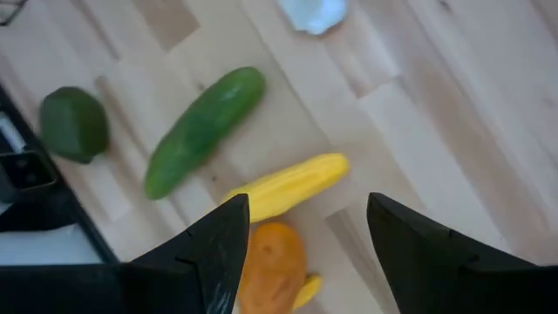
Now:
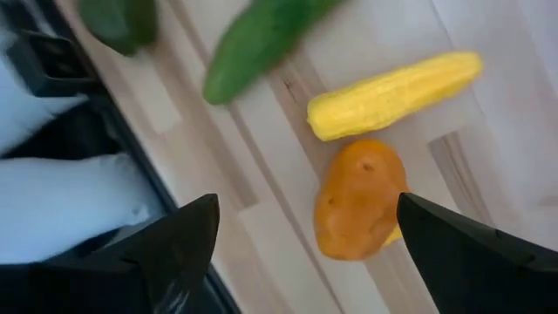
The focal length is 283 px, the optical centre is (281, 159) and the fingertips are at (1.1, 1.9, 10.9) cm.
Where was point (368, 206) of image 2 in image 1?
[271, 279]
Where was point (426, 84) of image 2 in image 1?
[309, 180]
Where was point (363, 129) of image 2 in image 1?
[264, 217]
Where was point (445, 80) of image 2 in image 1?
[322, 177]
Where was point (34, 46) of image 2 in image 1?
[5, 166]
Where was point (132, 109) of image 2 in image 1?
[90, 202]
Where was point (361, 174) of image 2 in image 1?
[263, 255]
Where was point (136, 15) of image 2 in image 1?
[88, 137]
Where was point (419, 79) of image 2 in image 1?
[303, 177]
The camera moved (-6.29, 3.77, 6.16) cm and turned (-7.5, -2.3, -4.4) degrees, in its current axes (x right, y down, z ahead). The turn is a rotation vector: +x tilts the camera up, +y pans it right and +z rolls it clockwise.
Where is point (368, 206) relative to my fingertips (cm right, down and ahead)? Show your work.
Same point in image 1: (271, 279)
Lens distortion: small
Without the rotation = (271, 279) rotated by (7.5, 2.3, 4.4) degrees = (275, 237)
Disparity in x = 275 - 368 = -93 px
Pixels from centre = 275 - 281 = -6 px
Depth = (focal length * move right - pixels from centre * move ahead) / disparity = (283 * (-6.29) - (-6) * 6.16) / (-93) = (-1780.07 - (-36.96)) / (-93) = -1743.11 / (-93) = 18.7 cm
Right of the camera = (x - centre x) * depth / focal length = (368 - 281) * 18.7 / 283 = 5.7 cm
Down from the camera = (y - centre y) * depth / focal length = (206 - 159) * 18.7 / 283 = 3.1 cm
Offset = (right, down, depth) - fingertips = (5.7, 3.1, 18.7) - (1.1, 1.9, 10.9) = (4.6, 1.2, 7.8) cm
Would closing now pinch that exact spot? no
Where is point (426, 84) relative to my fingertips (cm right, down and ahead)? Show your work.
Same point in image 1: (309, 180)
Lens distortion: small
Without the rotation = (309, 180) rotated by (7.5, 2.3, 4.4) degrees = (320, 145)
Disparity in x = 320 - 426 = -106 px
Pixels from centre = 320 - 281 = 39 px
Depth = (focal length * move right - pixels from centre * move ahead) / disparity = (283 * (-6.29) - 39 * 6.16) / (-106) = (-1780.07 - 240.24) / (-106) = -2020.31 / (-106) = 19.1 cm
Right of the camera = (x - centre x) * depth / focal length = (426 - 281) * 19.1 / 283 = 9.8 cm
Down from the camera = (y - centre y) * depth / focal length = (84 - 159) * 19.1 / 283 = -5.1 cm
Offset = (right, down, depth) - fingertips = (9.8, -5.1, 19.1) - (1.1, 1.9, 10.9) = (8.7, -7.0, 8.2) cm
Would closing now pinch that exact spot? no
